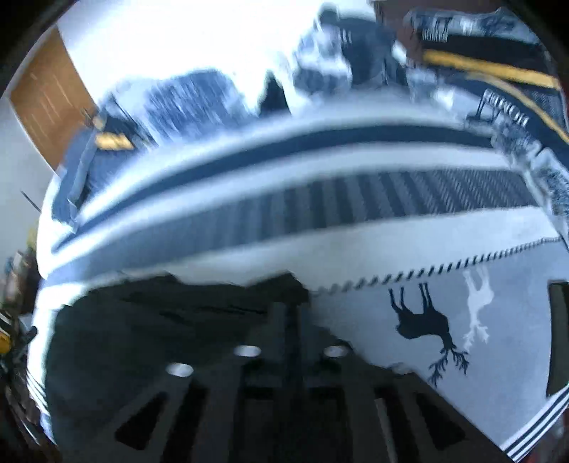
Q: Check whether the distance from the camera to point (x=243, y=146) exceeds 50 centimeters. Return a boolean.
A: false
